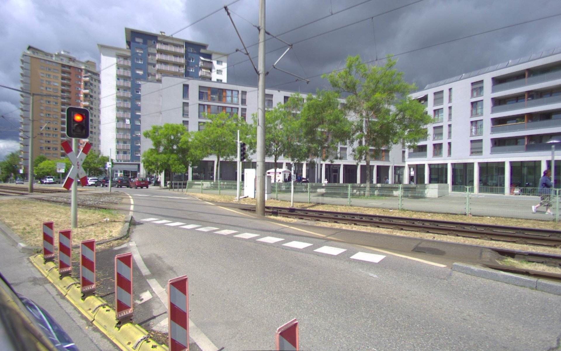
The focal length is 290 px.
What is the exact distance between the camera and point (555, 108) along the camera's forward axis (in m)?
34.8

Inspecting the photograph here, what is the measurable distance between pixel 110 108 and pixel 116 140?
836cm

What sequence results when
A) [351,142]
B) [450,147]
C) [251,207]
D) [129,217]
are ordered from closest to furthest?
[129,217], [251,207], [351,142], [450,147]

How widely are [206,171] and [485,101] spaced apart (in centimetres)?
4343

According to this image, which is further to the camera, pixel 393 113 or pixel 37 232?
pixel 393 113

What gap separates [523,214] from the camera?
1138 cm

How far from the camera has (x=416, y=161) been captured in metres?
51.3

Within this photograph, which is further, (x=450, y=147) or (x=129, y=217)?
(x=450, y=147)

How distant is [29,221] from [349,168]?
218 feet

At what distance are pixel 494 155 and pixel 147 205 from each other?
4506 cm

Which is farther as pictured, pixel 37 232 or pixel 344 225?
pixel 344 225

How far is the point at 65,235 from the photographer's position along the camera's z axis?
6770mm

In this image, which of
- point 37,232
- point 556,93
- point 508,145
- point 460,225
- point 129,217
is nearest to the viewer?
point 37,232

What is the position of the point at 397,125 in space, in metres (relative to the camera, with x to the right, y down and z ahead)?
(7.60, -2.97, 18.21)

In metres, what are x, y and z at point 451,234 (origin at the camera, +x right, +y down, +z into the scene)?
(4.82, 1.59, 8.01)

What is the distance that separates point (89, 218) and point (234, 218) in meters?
4.79

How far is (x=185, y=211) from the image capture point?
1254 cm

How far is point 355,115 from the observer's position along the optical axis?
19.8 metres

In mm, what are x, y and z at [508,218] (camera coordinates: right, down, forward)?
(8226, 1515, 10327)

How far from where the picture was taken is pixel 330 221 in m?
10.5

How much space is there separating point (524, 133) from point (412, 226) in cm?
3949

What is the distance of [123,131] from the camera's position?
79.9 metres

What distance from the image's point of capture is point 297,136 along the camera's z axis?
25.7m
